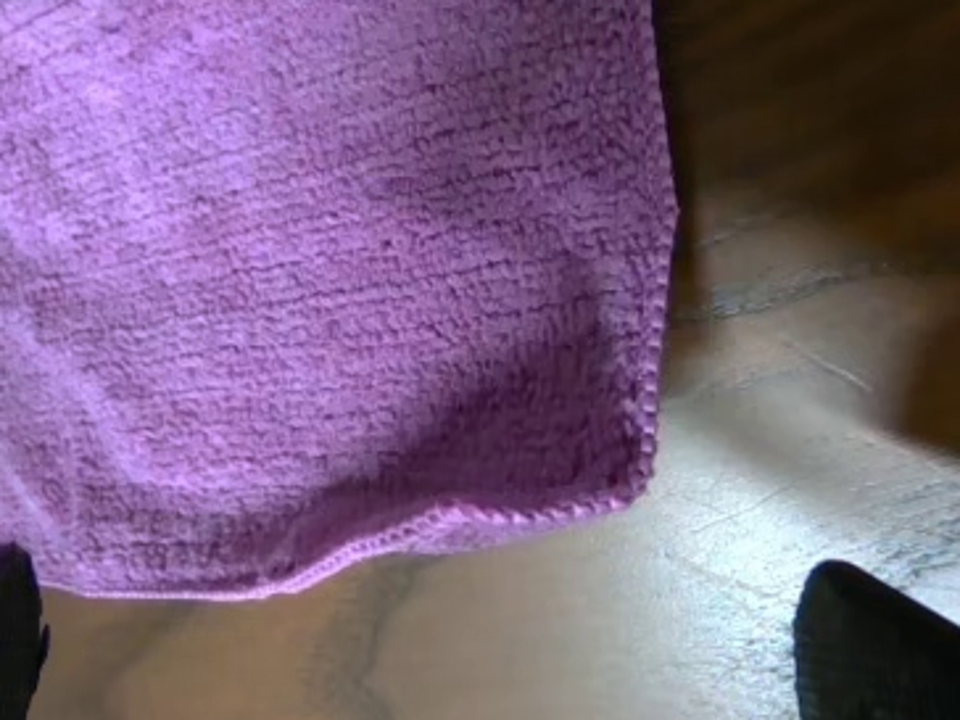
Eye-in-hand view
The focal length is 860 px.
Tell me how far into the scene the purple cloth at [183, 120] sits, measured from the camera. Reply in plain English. Approximately 6.5 in.
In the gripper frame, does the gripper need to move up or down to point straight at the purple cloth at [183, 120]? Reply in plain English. It's up in the gripper's frame.
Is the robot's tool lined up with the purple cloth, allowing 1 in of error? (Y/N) N.
